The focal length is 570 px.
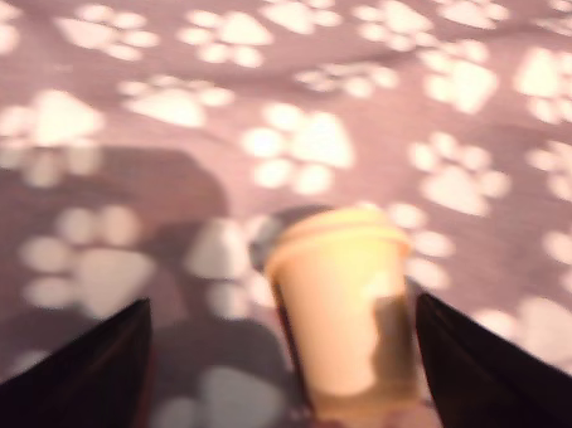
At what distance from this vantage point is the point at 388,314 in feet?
0.429

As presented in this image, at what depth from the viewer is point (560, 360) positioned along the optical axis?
0.506 ft

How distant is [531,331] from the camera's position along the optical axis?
0.160 m

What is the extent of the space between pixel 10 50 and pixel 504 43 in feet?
0.590

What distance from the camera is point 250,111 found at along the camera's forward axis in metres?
0.178

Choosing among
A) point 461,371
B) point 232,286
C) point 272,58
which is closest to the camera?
point 461,371

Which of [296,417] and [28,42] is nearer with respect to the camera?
[296,417]

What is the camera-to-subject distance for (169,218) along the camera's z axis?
15.8 centimetres

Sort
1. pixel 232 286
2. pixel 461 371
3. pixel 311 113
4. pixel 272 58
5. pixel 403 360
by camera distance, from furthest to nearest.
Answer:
pixel 272 58 > pixel 311 113 > pixel 232 286 > pixel 403 360 > pixel 461 371

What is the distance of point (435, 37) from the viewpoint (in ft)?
0.768

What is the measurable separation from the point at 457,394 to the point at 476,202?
93mm

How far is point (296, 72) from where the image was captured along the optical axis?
0.673ft

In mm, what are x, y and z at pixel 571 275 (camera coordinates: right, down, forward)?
(82, 18, 171)

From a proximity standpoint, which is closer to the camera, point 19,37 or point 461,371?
point 461,371

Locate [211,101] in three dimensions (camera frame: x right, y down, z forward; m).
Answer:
(-0.024, -0.036, 0.178)

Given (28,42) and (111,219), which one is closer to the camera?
(111,219)

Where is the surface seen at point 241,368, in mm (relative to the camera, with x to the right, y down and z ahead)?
(-11, 38, 140)

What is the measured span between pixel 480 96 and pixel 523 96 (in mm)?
19

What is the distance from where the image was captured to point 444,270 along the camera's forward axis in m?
0.169

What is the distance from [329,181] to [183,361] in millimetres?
68

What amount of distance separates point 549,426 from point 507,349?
2.3 cm

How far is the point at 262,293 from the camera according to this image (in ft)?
0.498

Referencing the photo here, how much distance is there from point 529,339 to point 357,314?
0.058m
